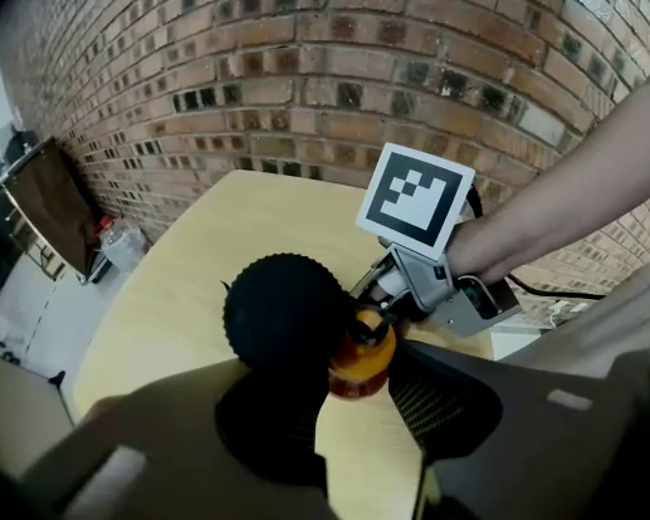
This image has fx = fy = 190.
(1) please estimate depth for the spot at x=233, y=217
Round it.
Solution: ~36 centimetres
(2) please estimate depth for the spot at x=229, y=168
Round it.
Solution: ~49 centimetres
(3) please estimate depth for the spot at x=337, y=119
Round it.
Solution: ~32 centimetres
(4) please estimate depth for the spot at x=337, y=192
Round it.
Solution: ~41 centimetres
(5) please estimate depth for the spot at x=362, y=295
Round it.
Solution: ~16 centimetres
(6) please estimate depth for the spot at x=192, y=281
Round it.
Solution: ~27 centimetres
